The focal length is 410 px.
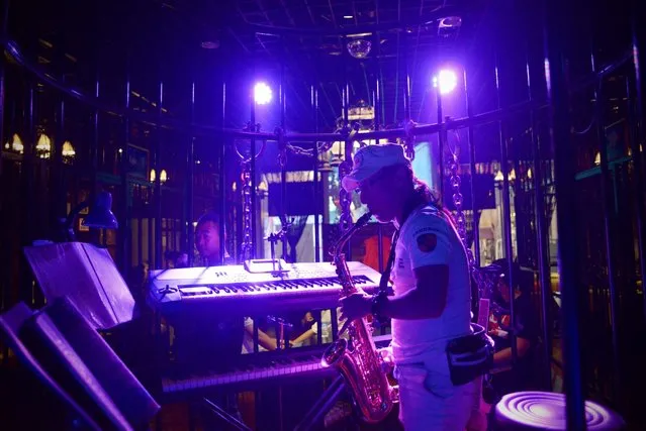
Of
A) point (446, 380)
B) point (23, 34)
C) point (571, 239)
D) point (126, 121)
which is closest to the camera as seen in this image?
point (571, 239)

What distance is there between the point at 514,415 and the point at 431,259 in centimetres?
91

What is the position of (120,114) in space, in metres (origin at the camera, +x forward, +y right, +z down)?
(3.61, -1.79, -0.89)

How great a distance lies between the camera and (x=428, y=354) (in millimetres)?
2486

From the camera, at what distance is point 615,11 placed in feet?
11.8

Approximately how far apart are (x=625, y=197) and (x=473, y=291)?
7686 mm

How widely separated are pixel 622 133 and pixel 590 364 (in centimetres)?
703

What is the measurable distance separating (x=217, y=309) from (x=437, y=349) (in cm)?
171

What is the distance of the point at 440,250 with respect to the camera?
7.99ft

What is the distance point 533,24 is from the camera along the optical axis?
5.09m

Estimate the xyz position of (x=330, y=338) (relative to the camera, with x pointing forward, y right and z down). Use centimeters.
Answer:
(931, 16, 281)

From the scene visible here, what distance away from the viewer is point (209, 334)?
340 centimetres

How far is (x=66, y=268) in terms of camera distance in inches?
109

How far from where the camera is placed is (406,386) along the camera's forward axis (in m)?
2.56

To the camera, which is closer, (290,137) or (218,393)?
(218,393)

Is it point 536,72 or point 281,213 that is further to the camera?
point 536,72

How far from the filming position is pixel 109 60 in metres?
8.13

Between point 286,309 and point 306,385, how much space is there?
1638mm

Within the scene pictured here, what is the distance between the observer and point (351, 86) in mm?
10961

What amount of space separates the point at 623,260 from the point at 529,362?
14.5ft

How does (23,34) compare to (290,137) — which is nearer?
(290,137)

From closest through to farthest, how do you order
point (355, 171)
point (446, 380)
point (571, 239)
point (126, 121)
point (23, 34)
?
point (571, 239)
point (446, 380)
point (355, 171)
point (126, 121)
point (23, 34)

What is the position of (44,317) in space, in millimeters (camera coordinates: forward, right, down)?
(2111, -1438, 528)
